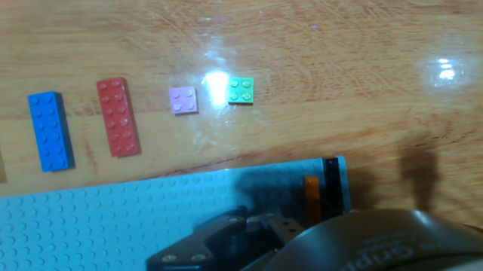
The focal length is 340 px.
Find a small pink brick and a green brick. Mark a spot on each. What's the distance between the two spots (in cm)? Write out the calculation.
Small pink brick: pixel (183, 98), depth: about 21.7 cm
Green brick: pixel (240, 87), depth: about 21.9 cm
Gap in the image plane: about 3.7 cm
Depth gap = 21.9 - 21.7 = 0.2 cm
Distance = sqrt(gap in the image plane^2 + depth gap^2) = sqrt(3.7^2 + 0.2^2) = 3.7 cm
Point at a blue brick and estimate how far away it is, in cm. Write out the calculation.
Location: (46, 104)
Edges: (44, 93), (58, 169)
Size in pixels = sqrt((58 - 44)^2 + (169 - 93)^2) = 77 px
Actual size: about 4.7 cm
Depth = focal length * actual size / size in pixels = 340 * 4.7 / 77 = 20.8 cm
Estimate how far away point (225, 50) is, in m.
0.225
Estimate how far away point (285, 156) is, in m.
0.229
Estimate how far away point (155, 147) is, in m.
0.224
